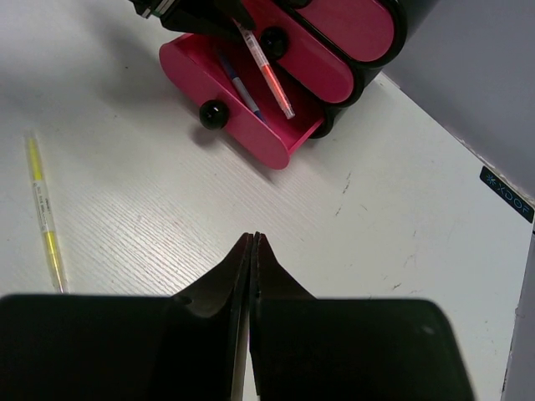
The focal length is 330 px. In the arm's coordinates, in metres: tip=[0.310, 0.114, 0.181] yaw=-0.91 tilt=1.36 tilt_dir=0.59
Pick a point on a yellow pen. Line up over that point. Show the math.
Yellow pen: pixel (36, 167)
Where the gripper would land: (198, 302)
Gap right in the picture ~ -0.155 m
Gap up in the picture ~ 0.105 m
Picture right, in the arm's axes = (cos(yaw), sin(yaw)) = (cos(-0.91), sin(-0.91)) = (0.614, -0.790)
Picture up, in the arm's axes = (-sin(yaw), cos(yaw)) = (0.790, 0.614)
Move = gap right * picture right + gap up * picture up = -0.155 * (0.614, -0.790) + 0.105 * (0.790, 0.614) = (-0.012, 0.187) m
New position = tip + move = (0.310, 0.114) + (-0.012, 0.187) = (0.298, 0.301) m
Distance to move = sqrt((-0.012)**2 + 0.187**2) = 0.187 m
Lined up to begin with (within 0.02 m)? 0.187 >= 0.02, so no
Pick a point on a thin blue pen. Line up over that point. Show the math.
Thin blue pen: pixel (221, 58)
Where the gripper would land: (198, 302)
Gap right in the picture ~ -0.005 m (measured parallel to the ground, though from here the point appears right of the landing spot)
Gap up in the picture ~ 0.275 m
Picture right, in the arm's axes = (cos(yaw), sin(yaw)) = (cos(-0.91), sin(-0.91)) = (0.614, -0.790)
Picture up, in the arm's axes = (-sin(yaw), cos(yaw)) = (0.790, 0.614)
Move = gap right * picture right + gap up * picture up = -0.005 * (0.614, -0.790) + 0.275 * (0.790, 0.614) = (0.214, 0.173) m
New position = tip + move = (0.310, 0.114) + (0.214, 0.173) = (0.524, 0.287) m
Distance to move = sqrt(0.214**2 + 0.173**2) = 0.275 m
Lined up to begin with (within 0.02 m)? 0.275 >= 0.02, so no
